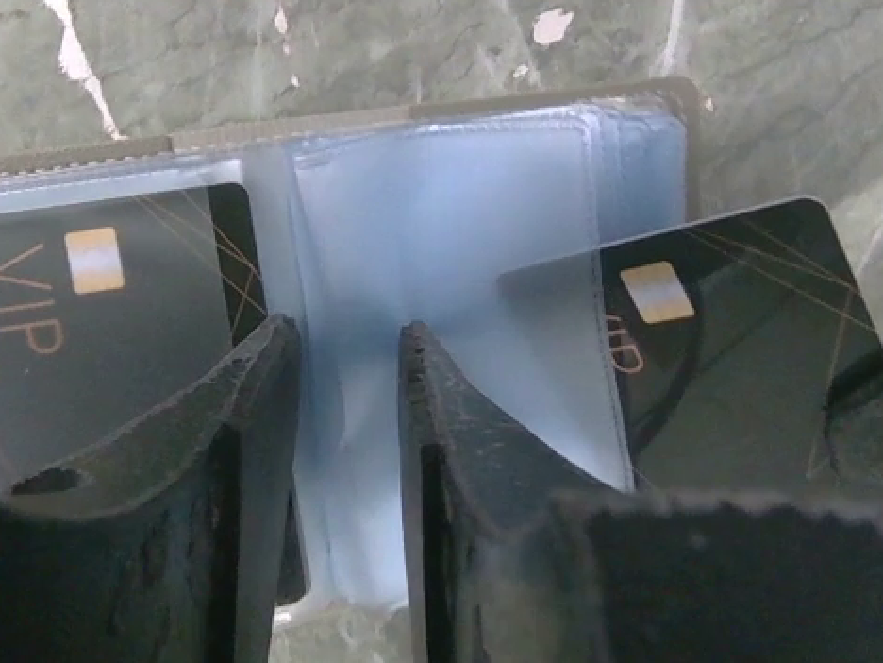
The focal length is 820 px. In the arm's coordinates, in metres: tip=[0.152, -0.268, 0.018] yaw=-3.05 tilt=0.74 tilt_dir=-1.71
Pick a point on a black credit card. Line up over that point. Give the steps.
Black credit card: at (740, 331)
Spot straight below the gripper: (347, 332)
Error right in the picture ≈ 0.055 m
Error up in the picture ≈ 0.008 m
Picture right, in the arm's axes = (cos(yaw), sin(yaw)) = (cos(-3.05), sin(-3.05)) = (-0.996, -0.091)
Picture up, in the arm's axes = (-sin(yaw), cos(yaw)) = (0.091, -0.996)
Move = error right * picture right + error up * picture up = 0.055 * (-0.996, -0.091) + 0.008 * (0.091, -0.996) = (-0.054, -0.013) m
Goal = tip + move = (0.152, -0.268) + (-0.054, -0.013) = (0.098, -0.281) m
Length of the move = sqrt((-0.054)^2 + (-0.013)^2) = 0.056 m
Lined up before moving (within 0.02 m)? 0.056 >= 0.02, so no
